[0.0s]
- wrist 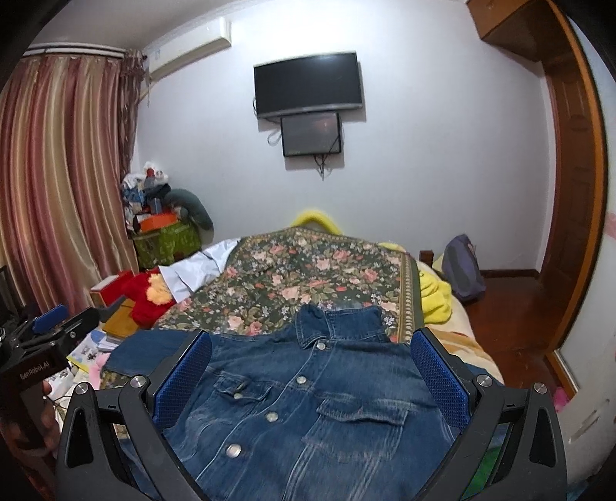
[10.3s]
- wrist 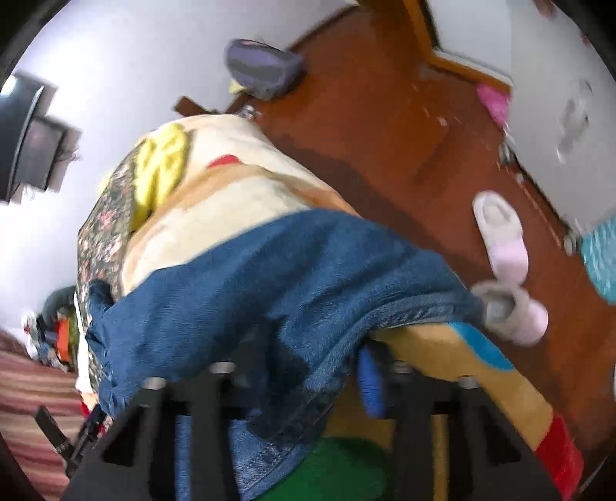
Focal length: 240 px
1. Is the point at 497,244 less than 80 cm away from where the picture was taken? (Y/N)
Y.
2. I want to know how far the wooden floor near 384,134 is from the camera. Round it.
73 cm.
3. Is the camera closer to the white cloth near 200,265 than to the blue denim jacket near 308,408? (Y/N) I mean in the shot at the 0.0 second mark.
N.
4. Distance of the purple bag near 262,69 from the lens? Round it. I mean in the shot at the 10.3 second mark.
96 cm.
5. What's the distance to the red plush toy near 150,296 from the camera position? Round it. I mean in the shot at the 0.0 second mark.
68 cm.
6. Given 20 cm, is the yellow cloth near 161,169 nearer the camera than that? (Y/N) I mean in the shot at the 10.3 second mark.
N.
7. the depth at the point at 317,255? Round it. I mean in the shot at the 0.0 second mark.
93 cm.
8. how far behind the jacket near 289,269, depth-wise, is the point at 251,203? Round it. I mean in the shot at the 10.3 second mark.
6 cm.
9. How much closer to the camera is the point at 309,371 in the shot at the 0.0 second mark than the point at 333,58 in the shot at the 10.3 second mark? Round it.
56 cm.
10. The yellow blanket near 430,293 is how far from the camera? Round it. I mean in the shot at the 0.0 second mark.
62 cm.
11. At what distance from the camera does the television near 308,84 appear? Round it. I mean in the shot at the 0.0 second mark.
131 cm.
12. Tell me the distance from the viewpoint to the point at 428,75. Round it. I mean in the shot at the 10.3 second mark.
66 cm.
